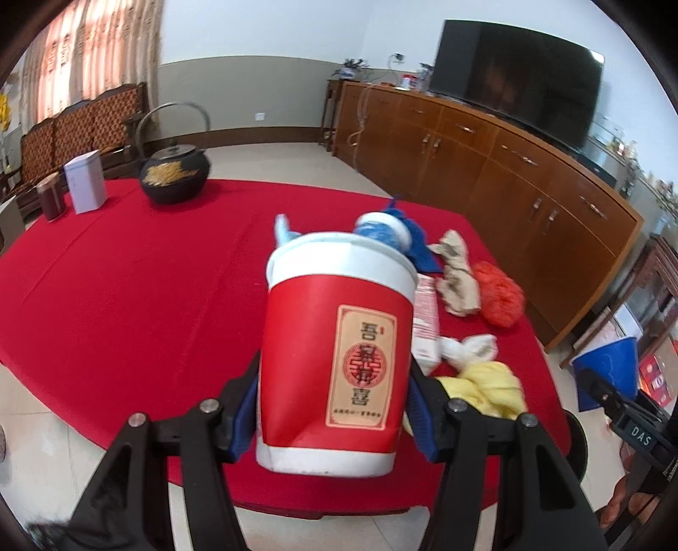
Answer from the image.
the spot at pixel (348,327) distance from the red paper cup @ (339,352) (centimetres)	0.9
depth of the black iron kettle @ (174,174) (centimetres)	34.0
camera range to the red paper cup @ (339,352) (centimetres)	8.3
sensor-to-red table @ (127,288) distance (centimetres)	24.6
